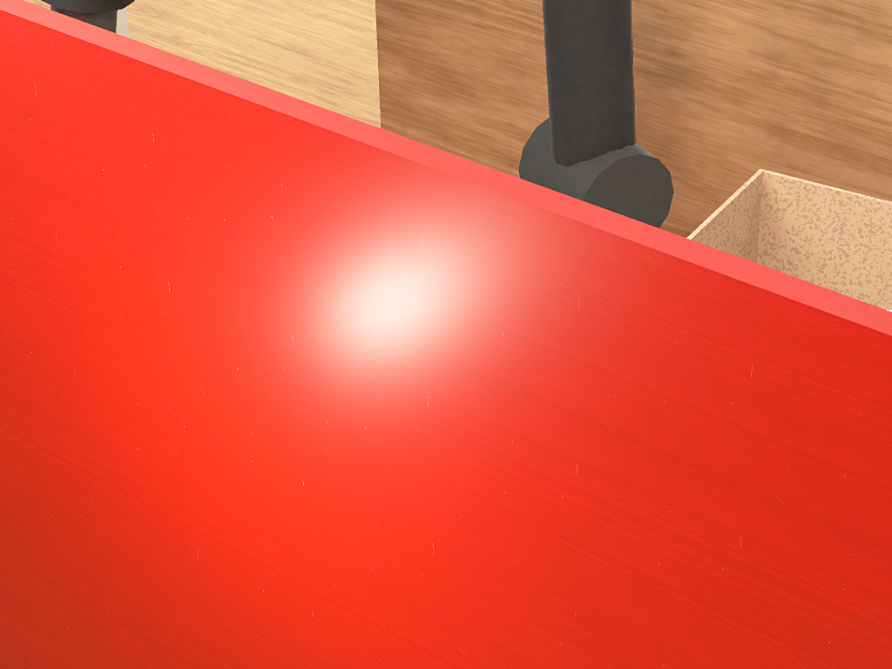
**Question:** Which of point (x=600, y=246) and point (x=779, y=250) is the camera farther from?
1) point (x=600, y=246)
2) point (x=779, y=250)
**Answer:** 2) point (x=779, y=250)

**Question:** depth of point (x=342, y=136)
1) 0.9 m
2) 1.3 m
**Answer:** 2) 1.3 m

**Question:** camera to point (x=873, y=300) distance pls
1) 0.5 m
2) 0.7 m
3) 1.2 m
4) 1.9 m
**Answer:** 4) 1.9 m

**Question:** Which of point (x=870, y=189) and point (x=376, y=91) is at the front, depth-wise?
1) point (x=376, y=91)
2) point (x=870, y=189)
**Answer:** 2) point (x=870, y=189)

